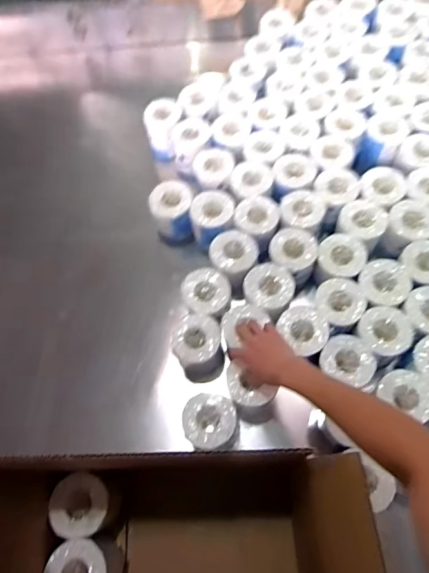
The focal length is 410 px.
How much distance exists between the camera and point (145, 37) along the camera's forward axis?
1.250 m

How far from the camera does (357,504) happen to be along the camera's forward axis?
37.5 centimetres

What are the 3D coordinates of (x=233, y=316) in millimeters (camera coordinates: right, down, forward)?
(36, 57, 779)

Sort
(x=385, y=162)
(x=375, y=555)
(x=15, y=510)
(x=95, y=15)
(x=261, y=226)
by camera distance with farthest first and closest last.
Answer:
(x=95, y=15), (x=385, y=162), (x=261, y=226), (x=15, y=510), (x=375, y=555)

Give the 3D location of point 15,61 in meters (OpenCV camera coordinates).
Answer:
(-0.667, -0.751, 1.376)

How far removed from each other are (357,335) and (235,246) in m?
0.290

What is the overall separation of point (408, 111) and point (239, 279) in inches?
22.72

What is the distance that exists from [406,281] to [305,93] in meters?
0.545

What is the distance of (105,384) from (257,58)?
2.971ft

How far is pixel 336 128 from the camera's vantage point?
960 millimetres

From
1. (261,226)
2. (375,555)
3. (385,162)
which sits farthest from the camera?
(385,162)

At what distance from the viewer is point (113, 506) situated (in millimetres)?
730

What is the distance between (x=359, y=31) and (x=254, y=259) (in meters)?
0.743

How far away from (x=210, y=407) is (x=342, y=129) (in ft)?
2.281

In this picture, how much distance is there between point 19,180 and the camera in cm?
110.8

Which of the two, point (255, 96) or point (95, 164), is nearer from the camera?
point (255, 96)

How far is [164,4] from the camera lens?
1.181 meters

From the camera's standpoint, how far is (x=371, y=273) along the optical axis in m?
0.800

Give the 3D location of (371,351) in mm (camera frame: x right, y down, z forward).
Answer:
(278, 115, 730)

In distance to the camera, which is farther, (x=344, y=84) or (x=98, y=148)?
(x=98, y=148)

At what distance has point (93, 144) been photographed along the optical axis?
4.255ft

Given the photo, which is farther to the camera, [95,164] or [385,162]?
[95,164]

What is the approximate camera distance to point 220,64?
128.9 centimetres
